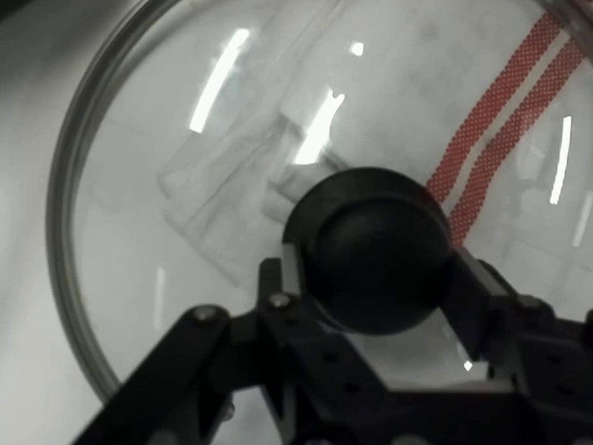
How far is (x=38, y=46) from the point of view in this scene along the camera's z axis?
0.20 meters

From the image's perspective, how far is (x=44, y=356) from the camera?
0.666 ft

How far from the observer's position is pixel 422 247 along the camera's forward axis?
0.510 ft

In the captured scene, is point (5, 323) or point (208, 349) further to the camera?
point (5, 323)

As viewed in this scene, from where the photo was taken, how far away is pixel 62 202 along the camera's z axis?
192 millimetres

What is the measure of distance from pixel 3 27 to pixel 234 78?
99 millimetres

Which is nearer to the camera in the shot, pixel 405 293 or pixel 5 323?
pixel 405 293

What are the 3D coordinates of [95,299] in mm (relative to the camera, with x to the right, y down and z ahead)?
(-86, 33, 203)

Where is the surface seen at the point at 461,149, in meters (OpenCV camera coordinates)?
(0.063, -0.028, 0.185)

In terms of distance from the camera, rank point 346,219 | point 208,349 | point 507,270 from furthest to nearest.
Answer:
point 507,270 > point 346,219 > point 208,349

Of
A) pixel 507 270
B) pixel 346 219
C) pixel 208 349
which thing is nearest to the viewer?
pixel 208 349

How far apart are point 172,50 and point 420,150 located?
0.359 feet

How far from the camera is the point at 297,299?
127 mm

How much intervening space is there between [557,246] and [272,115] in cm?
12.5

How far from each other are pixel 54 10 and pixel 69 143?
0.193 feet

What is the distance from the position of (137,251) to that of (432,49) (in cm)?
14.3

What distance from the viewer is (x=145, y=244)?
7.98 inches

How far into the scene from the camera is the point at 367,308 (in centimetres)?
15.8

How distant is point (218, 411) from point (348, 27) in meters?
0.14

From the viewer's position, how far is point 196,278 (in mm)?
203

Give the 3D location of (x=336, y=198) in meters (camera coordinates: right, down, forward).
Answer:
(0.013, -0.008, 0.160)

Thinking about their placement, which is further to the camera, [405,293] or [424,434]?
[405,293]

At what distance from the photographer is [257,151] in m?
0.19
